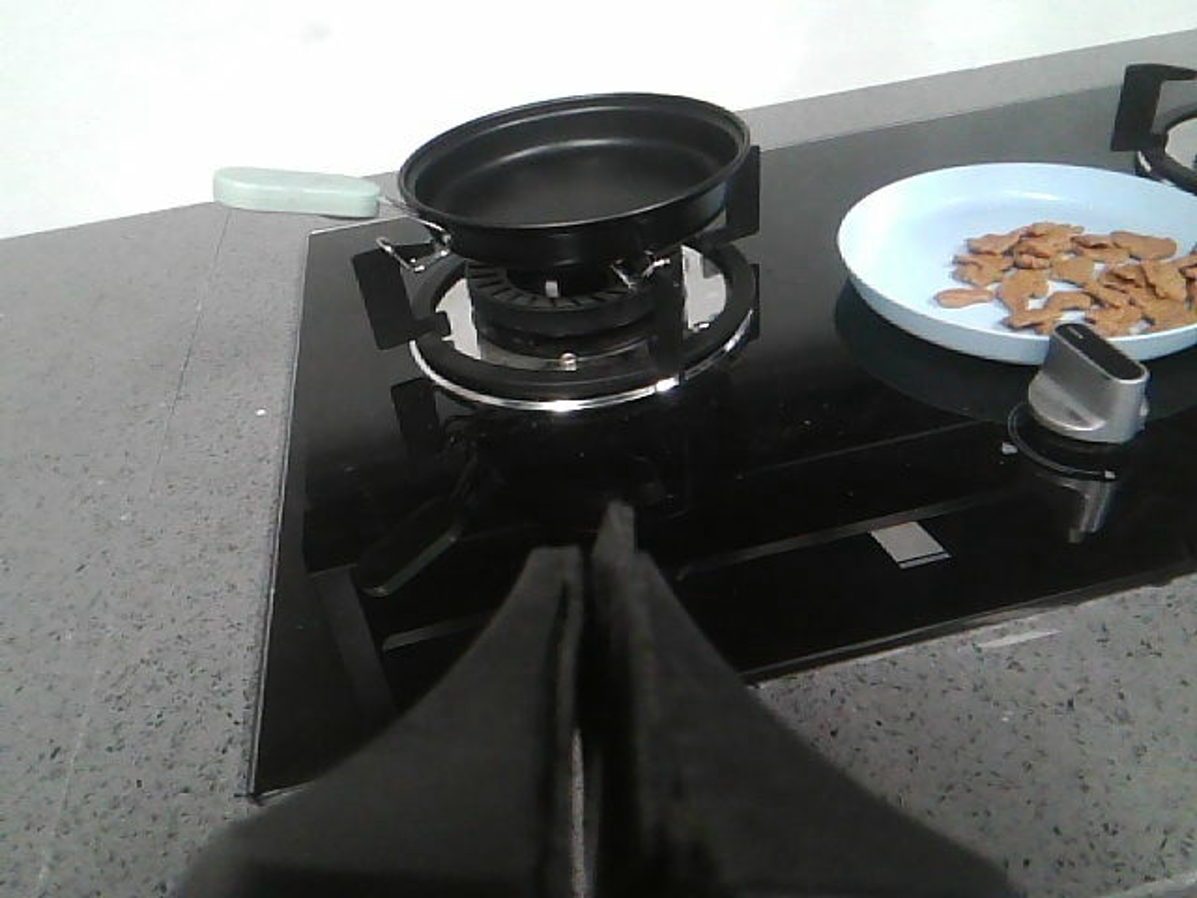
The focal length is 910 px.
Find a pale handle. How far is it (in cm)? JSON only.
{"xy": [292, 189], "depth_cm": 36.0}
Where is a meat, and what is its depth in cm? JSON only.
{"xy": [1068, 272], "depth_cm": 44.1}
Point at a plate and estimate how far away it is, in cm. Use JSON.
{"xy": [915, 236], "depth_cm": 49.4}
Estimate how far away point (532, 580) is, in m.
0.111
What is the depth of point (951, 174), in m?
0.513
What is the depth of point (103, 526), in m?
0.387
